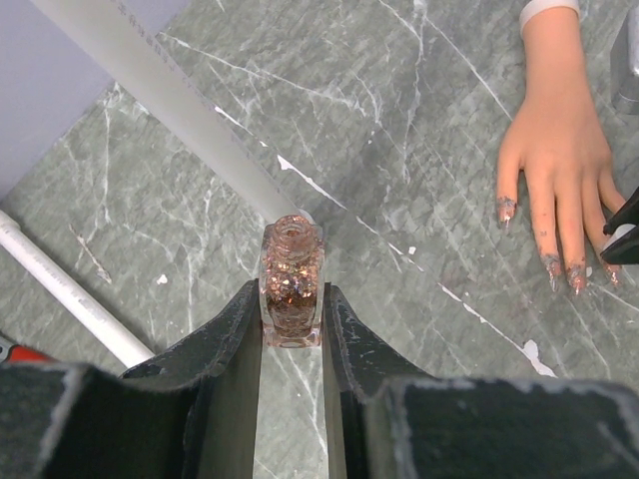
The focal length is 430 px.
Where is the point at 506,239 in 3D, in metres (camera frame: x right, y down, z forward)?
(0.162, 0.000, 0.375)

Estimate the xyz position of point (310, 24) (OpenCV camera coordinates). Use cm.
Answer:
(-1.1, -25.3, 50.5)

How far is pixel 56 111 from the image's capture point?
53.9 cm

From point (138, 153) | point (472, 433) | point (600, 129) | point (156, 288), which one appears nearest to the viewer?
point (472, 433)

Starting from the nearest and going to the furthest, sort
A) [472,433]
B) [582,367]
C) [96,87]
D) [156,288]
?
[472,433]
[582,367]
[156,288]
[96,87]

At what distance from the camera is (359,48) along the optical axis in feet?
1.564

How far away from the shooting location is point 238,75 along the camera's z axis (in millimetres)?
510

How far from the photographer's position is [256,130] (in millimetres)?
480

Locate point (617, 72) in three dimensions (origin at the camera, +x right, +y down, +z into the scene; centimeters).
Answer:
(12.9, -7.3, 18.7)

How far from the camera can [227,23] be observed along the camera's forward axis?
0.541 m

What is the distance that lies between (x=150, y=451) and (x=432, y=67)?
0.464m

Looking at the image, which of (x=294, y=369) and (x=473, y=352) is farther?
(x=294, y=369)

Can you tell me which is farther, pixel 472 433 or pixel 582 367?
pixel 582 367

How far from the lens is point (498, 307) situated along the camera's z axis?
1.184 ft

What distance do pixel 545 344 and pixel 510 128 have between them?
0.610 ft

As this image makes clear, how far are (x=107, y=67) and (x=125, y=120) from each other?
1.318 ft

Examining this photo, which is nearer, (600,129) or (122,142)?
(600,129)

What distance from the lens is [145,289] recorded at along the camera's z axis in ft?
1.494

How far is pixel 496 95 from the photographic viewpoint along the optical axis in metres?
0.418

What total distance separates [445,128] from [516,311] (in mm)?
185

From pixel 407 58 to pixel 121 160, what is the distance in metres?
0.353

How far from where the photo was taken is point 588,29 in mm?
414

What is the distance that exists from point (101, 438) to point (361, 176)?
0.401 meters
